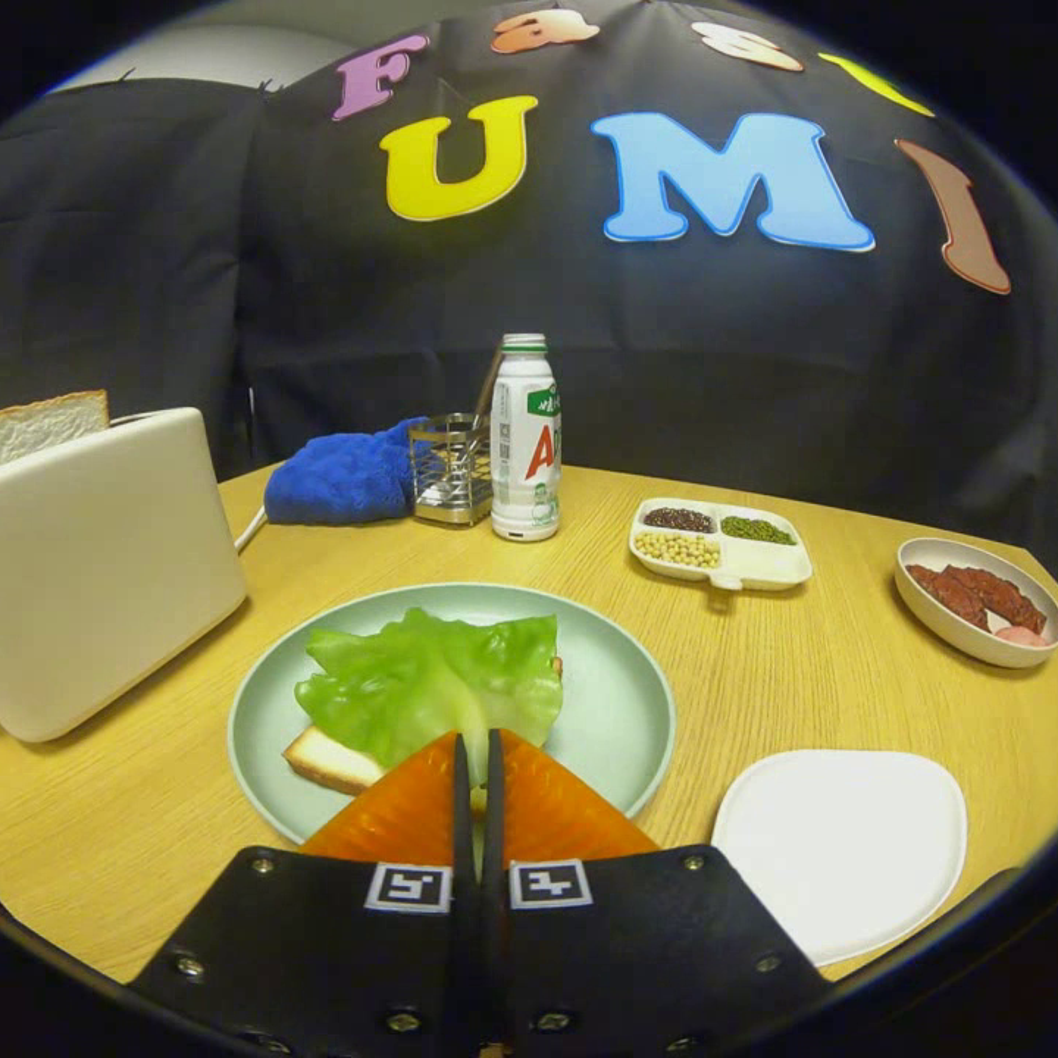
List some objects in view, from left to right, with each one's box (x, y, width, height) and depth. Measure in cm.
light green plate: [229, 583, 447, 260], 20.5 cm
blue towel: [264, 417, 159, 108], 45.5 cm
bread slice: [284, 657, 279, 138], 16.9 cm
green lettuce leaf: [295, 608, 266, 175], 17.8 cm
metal utensil holder: [409, 413, 83, 113], 45.0 cm
white bottle: [491, 334, 70, 207], 38.3 cm
white divided dish: [627, 498, 186, 93], 34.6 cm

